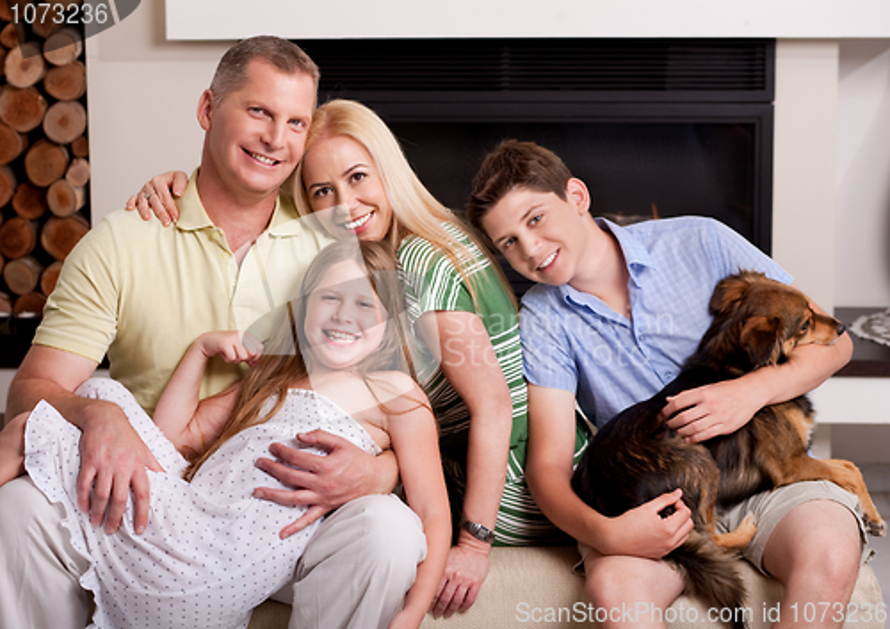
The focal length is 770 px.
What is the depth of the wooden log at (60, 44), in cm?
183.4
